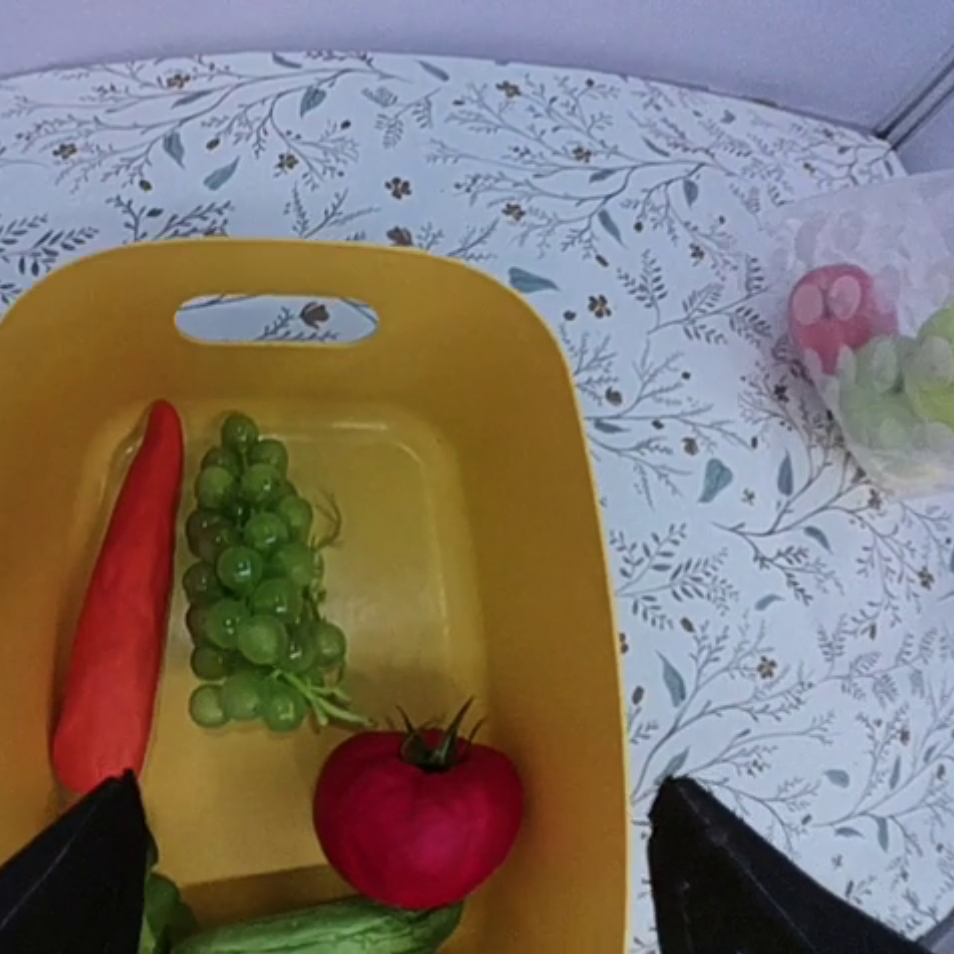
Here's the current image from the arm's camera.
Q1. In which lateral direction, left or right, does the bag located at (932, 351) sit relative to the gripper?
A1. I'm going with right.

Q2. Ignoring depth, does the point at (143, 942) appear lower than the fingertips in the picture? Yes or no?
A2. Yes.

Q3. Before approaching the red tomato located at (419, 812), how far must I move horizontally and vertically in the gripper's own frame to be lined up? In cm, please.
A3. To line the gripper up with the red tomato located at (419, 812) in its own frame, it should move 0.8cm to the right and 11.3cm down.

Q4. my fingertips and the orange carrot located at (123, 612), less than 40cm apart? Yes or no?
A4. Yes.

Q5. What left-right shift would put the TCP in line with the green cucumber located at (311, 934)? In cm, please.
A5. Roughly 3.4cm to the left for the green cucumber located at (311, 934).

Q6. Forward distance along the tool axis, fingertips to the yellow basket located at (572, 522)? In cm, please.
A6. The yellow basket located at (572, 522): 13.9cm.

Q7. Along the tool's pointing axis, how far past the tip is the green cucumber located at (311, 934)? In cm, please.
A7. Approximately 6.4cm.

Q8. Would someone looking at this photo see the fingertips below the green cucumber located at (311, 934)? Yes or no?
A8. No.

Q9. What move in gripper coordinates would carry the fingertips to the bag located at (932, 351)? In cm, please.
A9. Using the gripper's own axes, the move from the fingertips to the bag located at (932, 351) is 29.1cm to the right, 2.3cm up and 22.7cm forward.

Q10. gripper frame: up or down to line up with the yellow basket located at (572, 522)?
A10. In the gripper's frame, the vertical direction toward the yellow basket located at (572, 522) is down.

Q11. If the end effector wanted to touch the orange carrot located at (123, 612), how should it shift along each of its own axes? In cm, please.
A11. The fingertips will meet the orange carrot located at (123, 612) after a gripper-frame move of 11.0cm to the left, 7.3cm down and 14.4cm forward.

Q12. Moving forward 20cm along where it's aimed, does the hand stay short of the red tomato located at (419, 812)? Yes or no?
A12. No.

